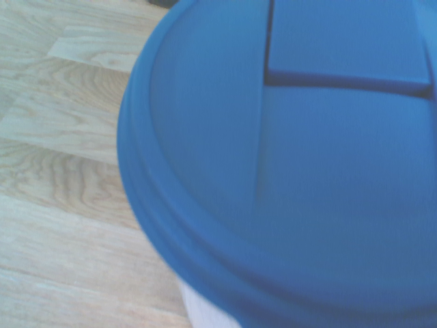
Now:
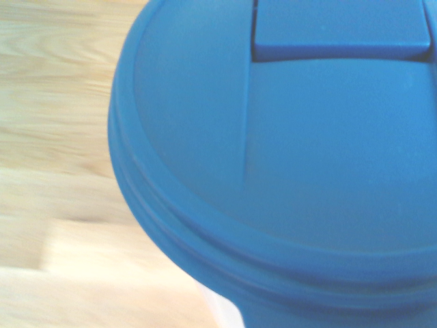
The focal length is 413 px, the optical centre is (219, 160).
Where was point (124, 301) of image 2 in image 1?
out of view
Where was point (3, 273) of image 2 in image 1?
out of view
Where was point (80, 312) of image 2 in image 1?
out of view
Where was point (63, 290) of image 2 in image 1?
out of view
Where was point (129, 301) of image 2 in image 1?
out of view
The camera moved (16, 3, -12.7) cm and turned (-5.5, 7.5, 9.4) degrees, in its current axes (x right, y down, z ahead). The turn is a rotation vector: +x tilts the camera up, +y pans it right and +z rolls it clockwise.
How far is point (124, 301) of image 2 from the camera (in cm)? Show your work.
Match in image 1: out of view, so can't triangulate
Depth: about 38.7 cm
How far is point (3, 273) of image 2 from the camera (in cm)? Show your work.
Match in image 1: out of view, so can't triangulate
Depth: about 39.4 cm
